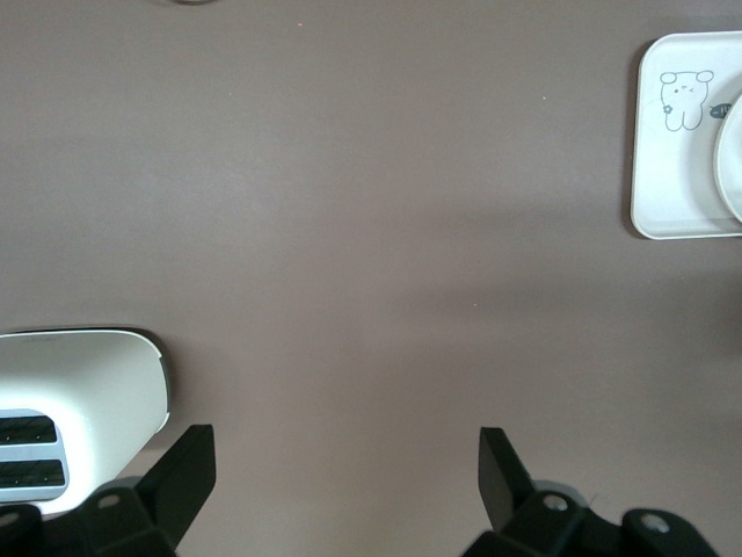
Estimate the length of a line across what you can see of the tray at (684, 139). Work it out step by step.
Actual size ~ 22.5 cm
Opposite edges: (686, 34), (686, 238)
Size in pixels = 238 - 34 = 204 px
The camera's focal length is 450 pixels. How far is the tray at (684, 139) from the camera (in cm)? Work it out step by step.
Distance from the camera = focal length * actual size / size in pixels = 450 * 22.5 / 204 = 49.6 cm
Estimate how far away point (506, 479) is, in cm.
11.8
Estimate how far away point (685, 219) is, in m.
0.53
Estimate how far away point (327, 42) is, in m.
0.48
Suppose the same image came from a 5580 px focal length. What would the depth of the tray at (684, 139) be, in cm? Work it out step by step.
Distance from the camera = focal length * actual size / size in pixels = 5580 * 22.5 / 204 = 615.4 cm
